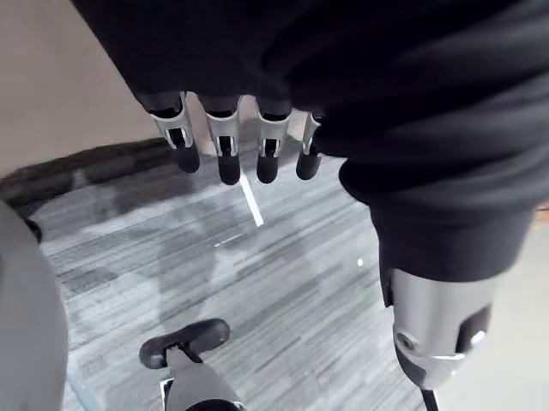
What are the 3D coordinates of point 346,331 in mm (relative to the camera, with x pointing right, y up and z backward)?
(187, -336, -732)

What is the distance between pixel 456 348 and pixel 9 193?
0.621m

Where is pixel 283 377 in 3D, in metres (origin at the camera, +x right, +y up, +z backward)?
(0.006, -0.400, -0.632)

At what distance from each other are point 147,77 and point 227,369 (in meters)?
0.635

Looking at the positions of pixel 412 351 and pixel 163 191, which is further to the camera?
pixel 163 191

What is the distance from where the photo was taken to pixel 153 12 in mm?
54

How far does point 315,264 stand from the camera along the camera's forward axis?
69.7cm

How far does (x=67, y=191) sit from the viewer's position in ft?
1.551

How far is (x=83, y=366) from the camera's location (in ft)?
1.534

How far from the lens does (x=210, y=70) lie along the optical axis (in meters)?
0.070

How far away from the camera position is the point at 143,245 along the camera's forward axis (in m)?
0.521

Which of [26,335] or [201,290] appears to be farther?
[201,290]

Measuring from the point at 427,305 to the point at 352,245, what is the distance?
725 mm

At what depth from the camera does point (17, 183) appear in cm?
43.6

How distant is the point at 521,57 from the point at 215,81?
6.7cm

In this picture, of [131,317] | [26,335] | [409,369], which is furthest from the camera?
[131,317]

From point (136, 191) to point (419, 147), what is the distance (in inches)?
22.43

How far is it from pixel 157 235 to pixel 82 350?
23.8 centimetres

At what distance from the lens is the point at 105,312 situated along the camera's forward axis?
0.487 metres

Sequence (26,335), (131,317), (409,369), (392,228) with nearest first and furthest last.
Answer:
(392,228) → (409,369) → (26,335) → (131,317)

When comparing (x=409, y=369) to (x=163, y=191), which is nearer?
(x=409, y=369)

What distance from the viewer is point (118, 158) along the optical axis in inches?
20.22

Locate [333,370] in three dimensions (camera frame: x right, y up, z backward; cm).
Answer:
(14.1, -42.5, -70.0)
